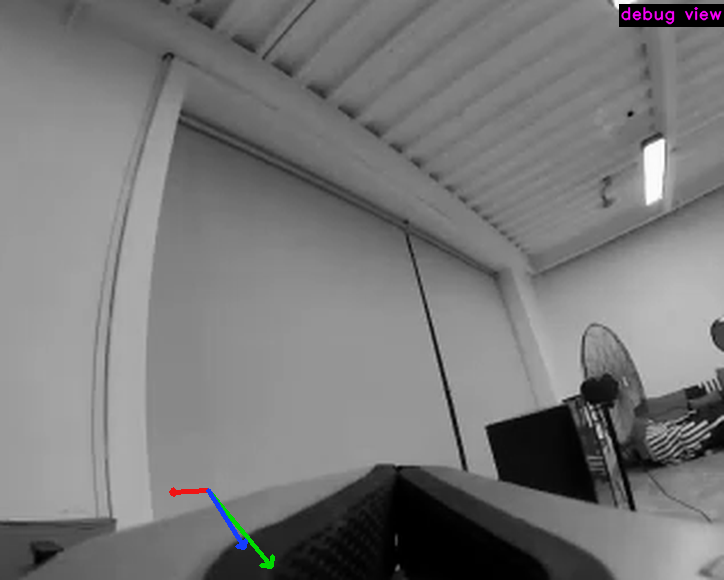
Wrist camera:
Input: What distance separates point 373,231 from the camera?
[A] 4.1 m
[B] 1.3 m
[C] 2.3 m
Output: C
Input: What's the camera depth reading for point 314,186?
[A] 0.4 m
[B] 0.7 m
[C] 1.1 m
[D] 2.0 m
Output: D
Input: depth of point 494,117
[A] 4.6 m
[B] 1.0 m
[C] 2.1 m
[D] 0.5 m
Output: C
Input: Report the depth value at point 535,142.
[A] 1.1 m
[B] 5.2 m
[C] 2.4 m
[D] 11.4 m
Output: C
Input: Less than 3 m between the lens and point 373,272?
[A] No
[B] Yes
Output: B
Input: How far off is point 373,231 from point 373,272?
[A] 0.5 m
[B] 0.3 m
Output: B
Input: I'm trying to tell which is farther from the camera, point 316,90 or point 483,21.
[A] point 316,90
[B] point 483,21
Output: A
